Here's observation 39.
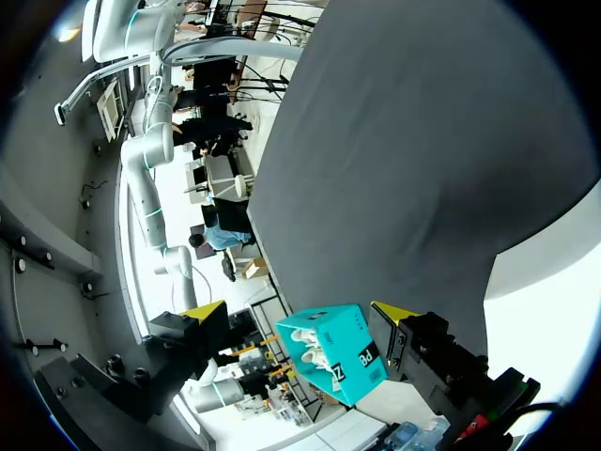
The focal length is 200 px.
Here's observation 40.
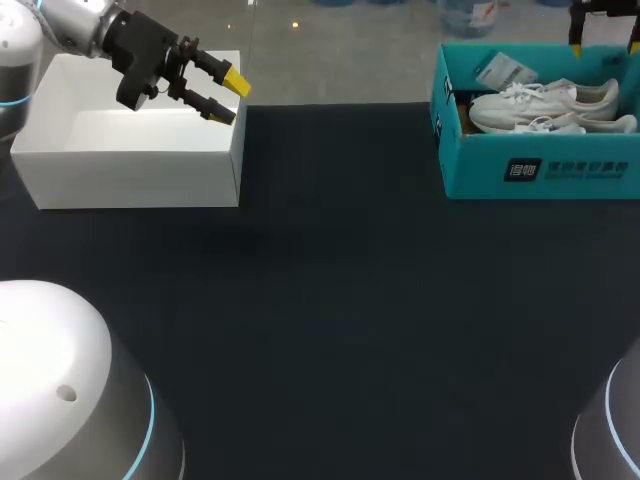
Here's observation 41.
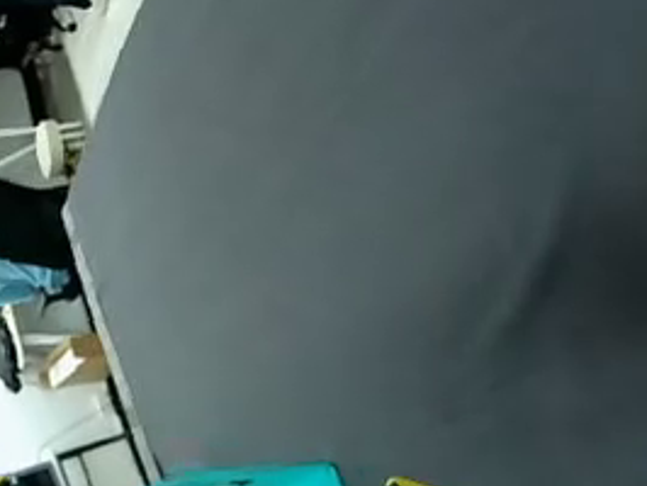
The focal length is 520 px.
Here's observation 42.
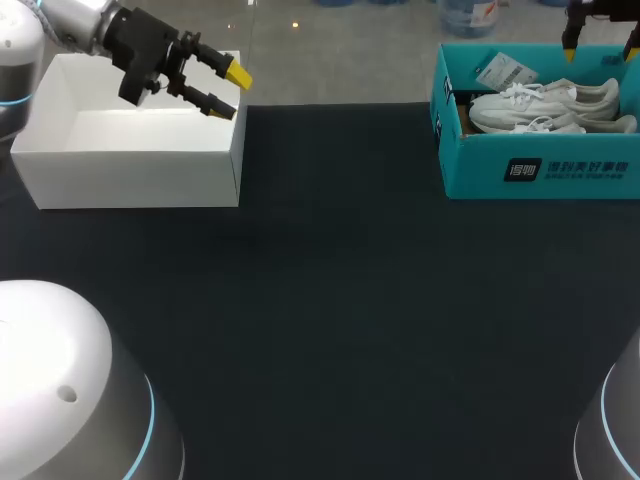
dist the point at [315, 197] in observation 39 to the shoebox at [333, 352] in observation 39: 0.433 m.
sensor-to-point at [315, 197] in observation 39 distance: 0.570 m.
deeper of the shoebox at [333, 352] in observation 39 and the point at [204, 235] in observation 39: The point at [204, 235] in observation 39.
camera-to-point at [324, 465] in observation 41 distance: 0.534 m.
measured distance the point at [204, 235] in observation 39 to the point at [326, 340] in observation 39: 2.341 m.
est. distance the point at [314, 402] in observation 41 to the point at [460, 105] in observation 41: 0.345 m.
